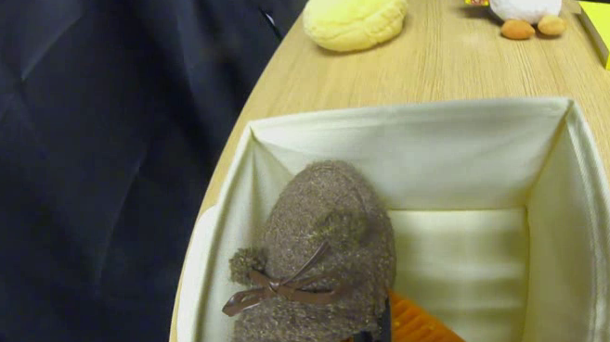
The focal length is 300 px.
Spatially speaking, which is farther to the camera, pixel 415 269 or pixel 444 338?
pixel 415 269

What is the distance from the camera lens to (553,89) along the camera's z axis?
10.65 inches

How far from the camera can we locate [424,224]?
0.26m

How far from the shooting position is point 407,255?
0.25 metres

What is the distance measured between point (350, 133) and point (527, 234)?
185mm

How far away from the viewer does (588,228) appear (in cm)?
9.5

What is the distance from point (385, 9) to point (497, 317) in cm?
44.5

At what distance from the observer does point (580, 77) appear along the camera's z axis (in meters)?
0.26

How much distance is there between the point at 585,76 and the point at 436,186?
305 mm

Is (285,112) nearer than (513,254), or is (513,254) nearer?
(513,254)

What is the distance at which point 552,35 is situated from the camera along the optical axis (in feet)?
0.99

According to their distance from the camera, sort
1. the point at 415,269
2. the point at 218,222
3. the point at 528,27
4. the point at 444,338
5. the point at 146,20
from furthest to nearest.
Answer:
the point at 146,20 > the point at 528,27 > the point at 415,269 > the point at 218,222 > the point at 444,338

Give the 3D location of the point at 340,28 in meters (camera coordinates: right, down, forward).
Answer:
(0.040, -0.230, 0.384)

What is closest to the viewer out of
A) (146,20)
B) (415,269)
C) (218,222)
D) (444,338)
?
(444,338)

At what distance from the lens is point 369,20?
1.220 ft

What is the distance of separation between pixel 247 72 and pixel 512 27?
0.75 m

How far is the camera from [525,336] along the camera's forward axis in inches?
6.27

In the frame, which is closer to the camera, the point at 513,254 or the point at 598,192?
the point at 598,192

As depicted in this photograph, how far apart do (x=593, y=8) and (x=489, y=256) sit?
0.50 meters

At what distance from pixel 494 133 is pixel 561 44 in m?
0.35

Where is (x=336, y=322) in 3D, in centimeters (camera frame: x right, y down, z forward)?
(0.9, 6.5, 10.1)

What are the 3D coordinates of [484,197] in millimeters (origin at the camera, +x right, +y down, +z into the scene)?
(145, 26, 218)

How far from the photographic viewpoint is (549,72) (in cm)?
28.2
